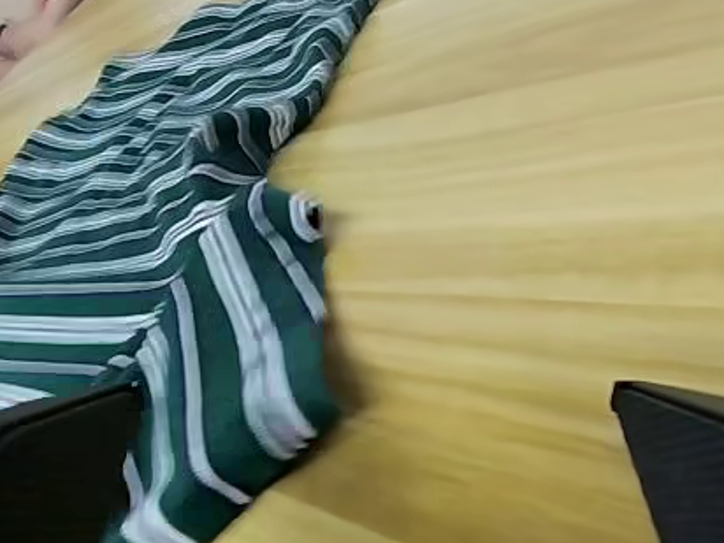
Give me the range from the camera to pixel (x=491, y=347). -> approx. 12.6cm
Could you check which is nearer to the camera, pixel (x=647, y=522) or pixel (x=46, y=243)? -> pixel (x=647, y=522)
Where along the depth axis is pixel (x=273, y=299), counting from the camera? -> approx. 15.9cm
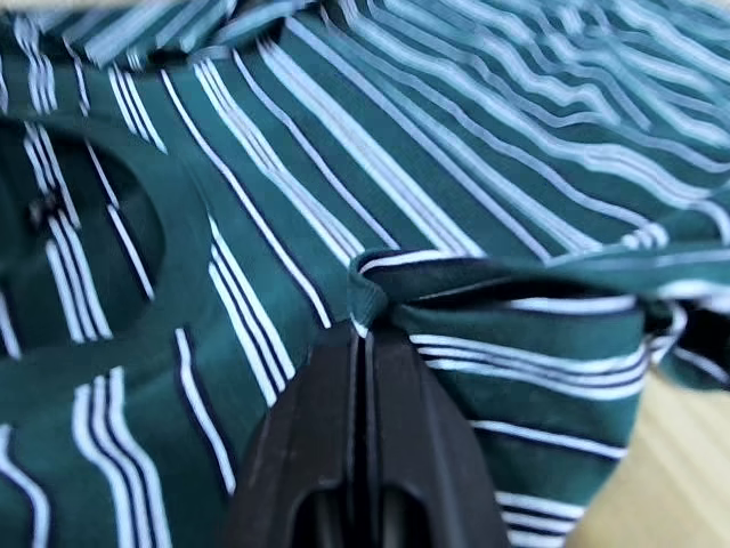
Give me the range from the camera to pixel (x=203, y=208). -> approx. 13.4cm
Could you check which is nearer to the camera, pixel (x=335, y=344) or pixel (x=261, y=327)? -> pixel (x=335, y=344)
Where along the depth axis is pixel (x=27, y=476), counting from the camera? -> approx. 8.3cm
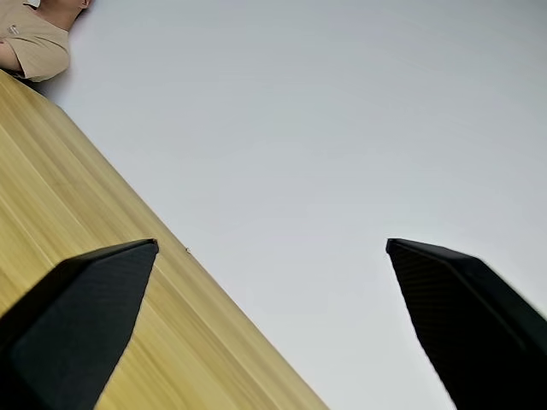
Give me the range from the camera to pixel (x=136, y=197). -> approx. 77.6cm
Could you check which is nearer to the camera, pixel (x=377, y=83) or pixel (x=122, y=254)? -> pixel (x=122, y=254)
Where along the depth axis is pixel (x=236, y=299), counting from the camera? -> approx. 71.3cm
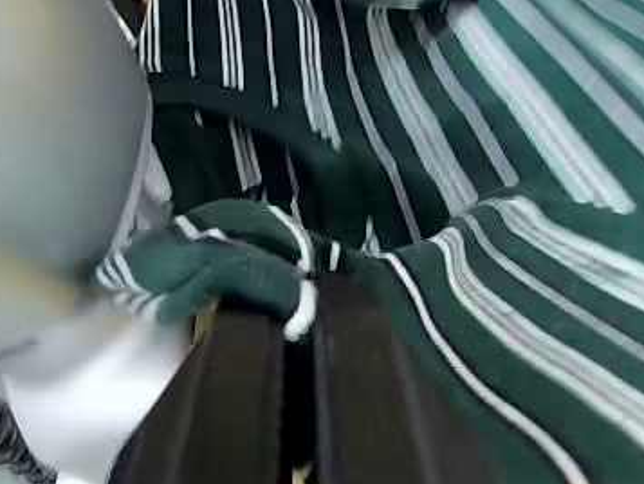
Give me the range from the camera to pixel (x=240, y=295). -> approx. 8.0cm
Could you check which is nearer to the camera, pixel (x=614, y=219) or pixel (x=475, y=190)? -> pixel (x=614, y=219)
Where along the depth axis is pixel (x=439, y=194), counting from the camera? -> approx. 20.3cm
